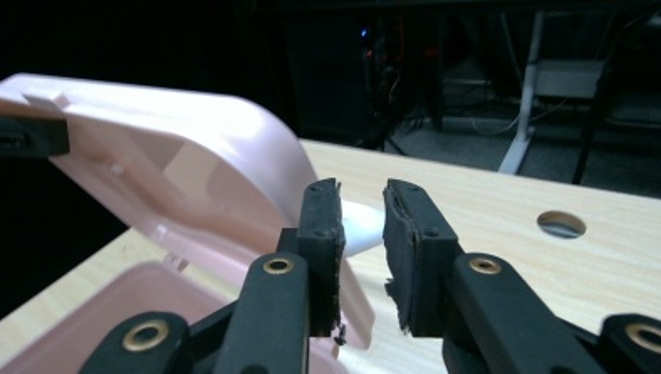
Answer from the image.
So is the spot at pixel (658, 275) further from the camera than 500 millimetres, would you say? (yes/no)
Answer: No.
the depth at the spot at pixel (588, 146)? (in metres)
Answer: 1.113 metres or so.
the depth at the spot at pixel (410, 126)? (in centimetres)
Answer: 198.0 centimetres.
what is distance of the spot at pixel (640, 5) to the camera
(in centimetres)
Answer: Somewhere near 78.7 centimetres.
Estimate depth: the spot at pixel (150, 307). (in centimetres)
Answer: Somewhere near 31.4 centimetres.
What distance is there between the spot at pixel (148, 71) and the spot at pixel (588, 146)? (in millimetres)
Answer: Just about 1395 millimetres.
